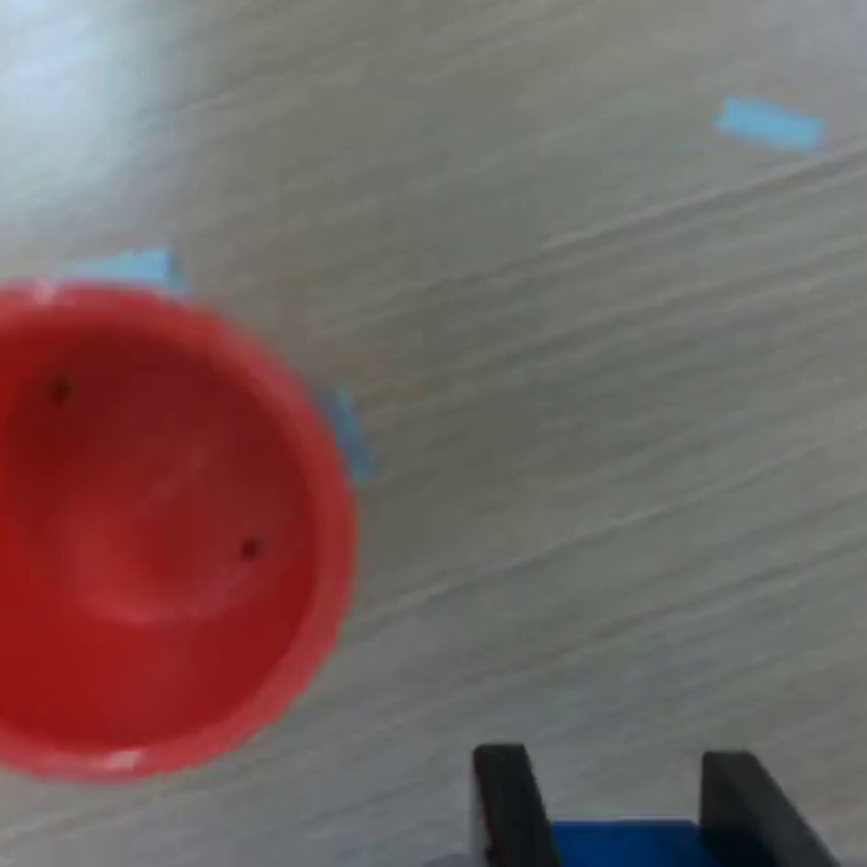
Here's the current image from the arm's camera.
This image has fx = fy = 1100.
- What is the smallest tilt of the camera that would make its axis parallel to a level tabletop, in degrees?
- 79 deg
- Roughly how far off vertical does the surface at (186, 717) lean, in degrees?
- 1 deg
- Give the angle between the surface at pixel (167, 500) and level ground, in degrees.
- 1 deg
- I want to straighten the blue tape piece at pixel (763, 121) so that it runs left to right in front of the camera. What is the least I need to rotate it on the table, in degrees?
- 17 deg
